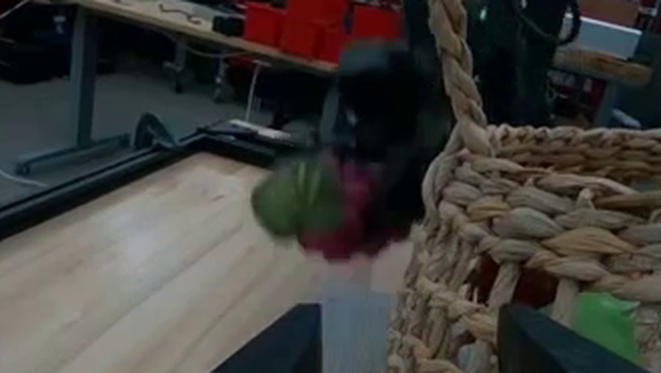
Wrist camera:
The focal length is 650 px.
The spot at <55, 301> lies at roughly 0.44 m from the camera.
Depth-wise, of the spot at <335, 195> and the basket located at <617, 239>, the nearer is the basket located at <617, 239>.
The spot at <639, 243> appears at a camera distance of 0.17 m.
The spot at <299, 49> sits 2.35 m from the camera.
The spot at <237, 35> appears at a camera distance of 2.48 m.
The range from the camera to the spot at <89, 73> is 3.15 m.
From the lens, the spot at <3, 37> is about 4.06 m away.
